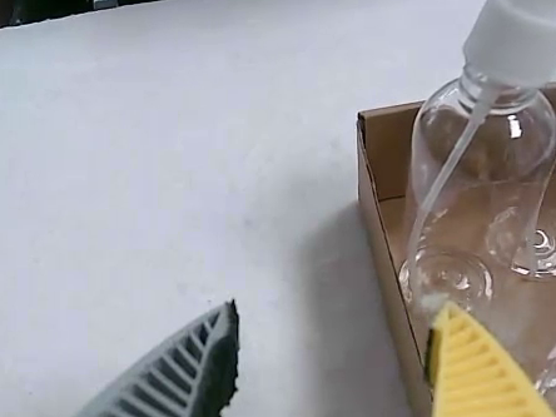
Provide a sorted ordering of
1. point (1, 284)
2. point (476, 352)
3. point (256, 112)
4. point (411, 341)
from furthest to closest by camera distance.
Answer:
1. point (256, 112)
2. point (1, 284)
3. point (411, 341)
4. point (476, 352)

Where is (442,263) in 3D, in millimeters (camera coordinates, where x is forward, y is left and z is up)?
(227, -66, -22)

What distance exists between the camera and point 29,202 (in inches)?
11.48

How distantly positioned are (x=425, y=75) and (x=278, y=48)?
0.094 meters

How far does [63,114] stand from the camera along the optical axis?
1.110ft

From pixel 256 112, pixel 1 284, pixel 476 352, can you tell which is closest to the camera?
pixel 476 352

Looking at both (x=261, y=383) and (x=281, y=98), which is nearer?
(x=261, y=383)

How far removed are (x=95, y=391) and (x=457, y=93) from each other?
0.169 metres

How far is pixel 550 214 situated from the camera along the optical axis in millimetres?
248

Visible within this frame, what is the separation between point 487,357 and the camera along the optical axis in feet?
0.377

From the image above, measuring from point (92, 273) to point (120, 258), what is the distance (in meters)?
0.014

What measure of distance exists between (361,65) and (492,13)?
192 millimetres

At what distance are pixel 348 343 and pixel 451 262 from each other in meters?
0.053

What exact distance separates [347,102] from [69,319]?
185mm

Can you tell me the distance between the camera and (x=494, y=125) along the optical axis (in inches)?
6.76

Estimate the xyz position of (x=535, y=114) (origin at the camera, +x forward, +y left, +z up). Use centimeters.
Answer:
(17.0, -7.6, 2.8)

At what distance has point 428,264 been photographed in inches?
8.96

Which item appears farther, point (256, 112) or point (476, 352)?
point (256, 112)

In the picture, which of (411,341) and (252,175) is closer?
(411,341)

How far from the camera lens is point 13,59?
38.4cm

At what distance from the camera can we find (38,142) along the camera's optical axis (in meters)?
0.324

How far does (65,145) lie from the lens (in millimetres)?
319

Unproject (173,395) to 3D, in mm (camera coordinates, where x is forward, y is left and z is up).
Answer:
(98, 18, -33)
